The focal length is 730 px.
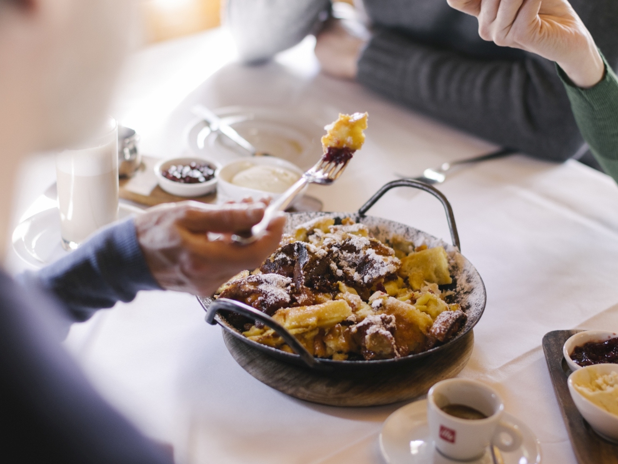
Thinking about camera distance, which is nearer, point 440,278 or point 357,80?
point 440,278

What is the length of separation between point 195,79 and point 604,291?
44.0 inches

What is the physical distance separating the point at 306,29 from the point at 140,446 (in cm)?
155

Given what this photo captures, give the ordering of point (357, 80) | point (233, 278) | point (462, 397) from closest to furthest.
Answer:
point (462, 397)
point (233, 278)
point (357, 80)

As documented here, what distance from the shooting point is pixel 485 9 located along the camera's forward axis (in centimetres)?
117

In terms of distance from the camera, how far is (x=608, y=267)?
125 cm

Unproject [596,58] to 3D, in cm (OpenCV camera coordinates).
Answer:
(50, -30, 126)

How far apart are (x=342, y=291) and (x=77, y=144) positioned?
1.72ft

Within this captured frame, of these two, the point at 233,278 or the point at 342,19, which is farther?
the point at 342,19

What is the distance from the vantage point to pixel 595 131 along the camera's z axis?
1345mm

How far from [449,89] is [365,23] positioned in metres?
0.51

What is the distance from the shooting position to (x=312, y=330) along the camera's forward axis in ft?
3.03

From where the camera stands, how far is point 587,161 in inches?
79.4

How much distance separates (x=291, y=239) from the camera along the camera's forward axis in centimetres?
109

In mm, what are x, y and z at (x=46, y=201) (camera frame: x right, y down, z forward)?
(-486, -56, 1347)

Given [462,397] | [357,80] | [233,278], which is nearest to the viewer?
[462,397]

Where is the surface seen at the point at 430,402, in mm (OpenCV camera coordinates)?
(136, 190, 817)

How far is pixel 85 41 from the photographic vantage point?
1.72 ft

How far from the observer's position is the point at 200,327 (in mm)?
1064

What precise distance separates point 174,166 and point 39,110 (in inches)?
35.0

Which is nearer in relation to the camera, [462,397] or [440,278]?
[462,397]

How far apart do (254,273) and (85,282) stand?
258 millimetres

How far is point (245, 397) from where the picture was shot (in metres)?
0.94
